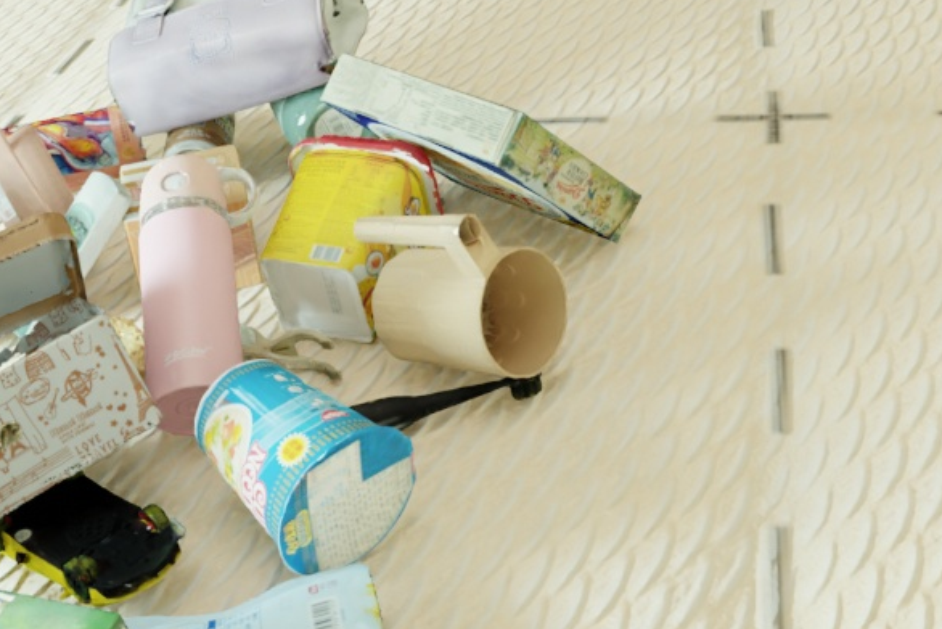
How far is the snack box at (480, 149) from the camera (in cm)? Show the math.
Edge pixels: (328, 79), (634, 212)
Actual span parallel to the image plane ≈ 24.9 cm
Apparent span = √((634 - 328)² + (212 - 79)²) = 334 px
Focal length ≈ 1480 px
Distance from the camera = focal length × actual span / apparent span = 1480 × 24.9 / 334 = 110.3 cm
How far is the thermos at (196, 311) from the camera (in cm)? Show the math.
Edge pixels: (170, 155), (191, 435)
Actual span parallel to the image plane ≈ 19.1 cm
Apparent span = √((191 - 170)² + (435 - 155)²) = 281 px
Distance from the camera = focal length × actual span / apparent span = 1480 × 19.1 / 281 = 100.6 cm
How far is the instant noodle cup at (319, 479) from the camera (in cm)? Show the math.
Edge pixels: (235, 365), (371, 552)
Actual span parallel to the image plane ≈ 13.5 cm
Apparent span = √((371 - 235)² + (552 - 365)²) = 231 px
Distance from the camera = focal length × actual span / apparent span = 1480 × 13.5 / 231 = 86.5 cm
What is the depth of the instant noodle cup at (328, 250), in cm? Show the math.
Edge pixels: (354, 137), (354, 342)
Actual span parallel to the image plane ≈ 14.8 cm
Apparent span = 342 - 137 = 205 px
Distance from the camera = focal length × actual span / apparent span = 1480 × 14.8 / 205 = 106.8 cm
